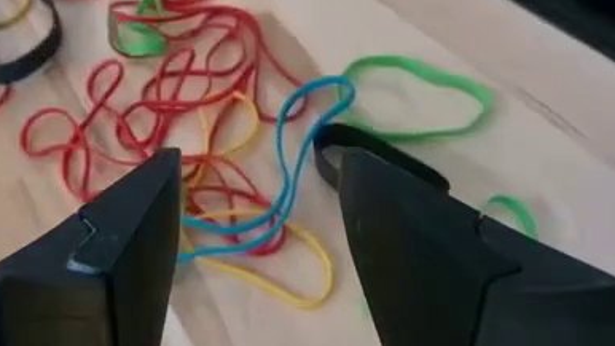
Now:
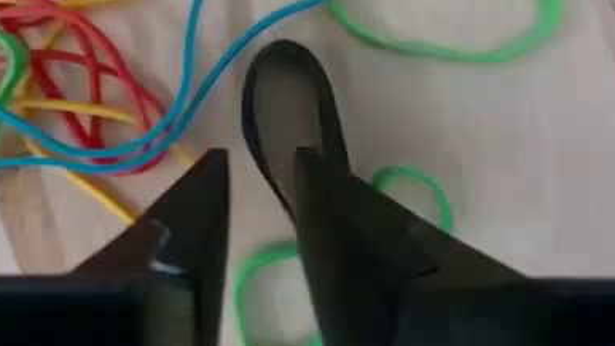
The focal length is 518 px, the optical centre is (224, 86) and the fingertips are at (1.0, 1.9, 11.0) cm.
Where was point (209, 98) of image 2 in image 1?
[301, 193]
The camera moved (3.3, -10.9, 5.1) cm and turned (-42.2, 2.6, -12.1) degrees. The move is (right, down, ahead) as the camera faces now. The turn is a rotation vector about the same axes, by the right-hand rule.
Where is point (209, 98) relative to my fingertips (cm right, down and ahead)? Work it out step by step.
In image 1: (301, 193)
Lens distortion: small
Without the rotation = (301, 193) rotated by (42.2, -2.6, 12.1) degrees = (302, -201)
Disparity in y = -201 - 98 = -299 px
Pixels from centre = -201 - 86 = -287 px
Depth = (focal length * move down - pixels from centre * move ahead) / disparity = (518 * (-10.9) - (-287) * 5.1) / (-299) = (-5646.2 - (-1463.7)) / (-299) = -4182.5 / (-299) = 14.0 cm
Right of the camera = (x - centre x) * depth / focal length = (209 - 224) * 14.0 / 518 = -0.4 cm
Down from the camera = (y - centre y) * depth / focal length = (98 - 86) * 14.0 / 518 = 0.3 cm
From the fingertips = (right, down, depth) - fingertips = (-0.4, 0.3, 14.0) - (1.0, 1.9, 11.0) = (-1.4, -1.6, 3.0) cm
Between the fingers? no
